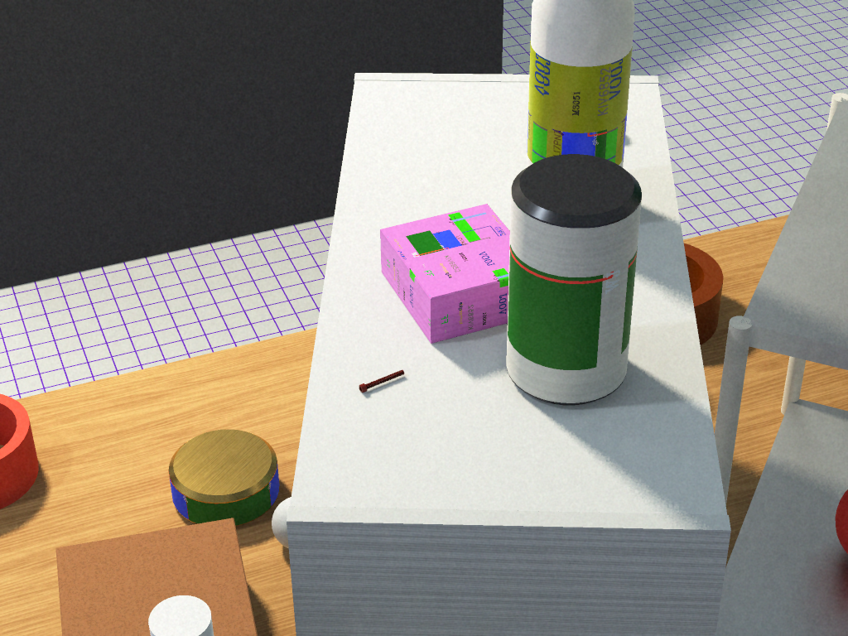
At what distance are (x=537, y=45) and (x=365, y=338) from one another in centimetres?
19.9

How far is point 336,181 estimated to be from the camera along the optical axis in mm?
2711

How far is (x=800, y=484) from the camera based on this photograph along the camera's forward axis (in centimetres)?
125.2

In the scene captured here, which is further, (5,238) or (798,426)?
(5,238)

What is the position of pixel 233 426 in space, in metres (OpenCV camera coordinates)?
(-0.159, 0.091, 1.338)

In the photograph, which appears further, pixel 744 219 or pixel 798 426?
pixel 744 219

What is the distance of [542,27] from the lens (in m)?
0.919

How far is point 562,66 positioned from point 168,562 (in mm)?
461

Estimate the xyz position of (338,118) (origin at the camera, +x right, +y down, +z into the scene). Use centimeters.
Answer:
(-14.2, -33.1, 263.9)

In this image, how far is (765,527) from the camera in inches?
47.78

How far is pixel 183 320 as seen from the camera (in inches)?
99.20

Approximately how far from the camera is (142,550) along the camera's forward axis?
1.140 m

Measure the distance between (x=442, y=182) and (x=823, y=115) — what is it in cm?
213.1

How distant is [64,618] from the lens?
3.575 ft

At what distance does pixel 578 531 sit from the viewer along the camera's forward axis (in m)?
0.784

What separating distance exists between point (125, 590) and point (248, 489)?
14.9 centimetres

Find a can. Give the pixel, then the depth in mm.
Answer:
[571, 277], 801 mm

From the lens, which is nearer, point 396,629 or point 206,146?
point 396,629
